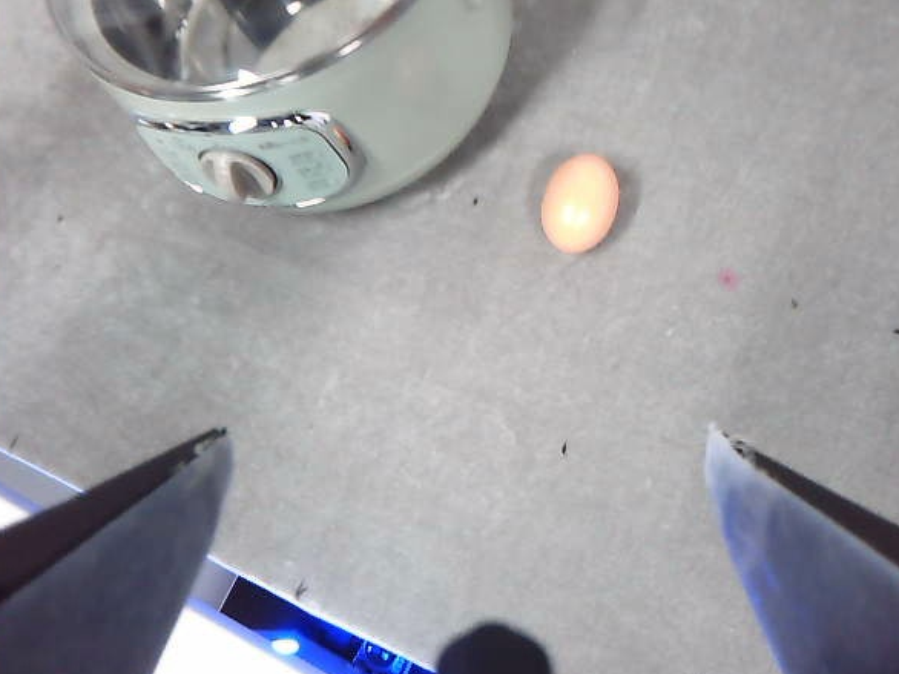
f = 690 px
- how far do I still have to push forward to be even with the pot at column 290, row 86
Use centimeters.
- 22.9 centimeters.
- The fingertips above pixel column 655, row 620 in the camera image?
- Yes.
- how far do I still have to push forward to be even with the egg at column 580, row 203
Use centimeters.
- 26.5 centimeters.
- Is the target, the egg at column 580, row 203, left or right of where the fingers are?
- Right.
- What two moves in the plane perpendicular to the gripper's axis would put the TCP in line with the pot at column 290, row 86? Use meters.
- Left: 0.091 meters; up: 0.054 meters.
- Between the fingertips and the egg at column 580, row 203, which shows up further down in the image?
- The fingertips.
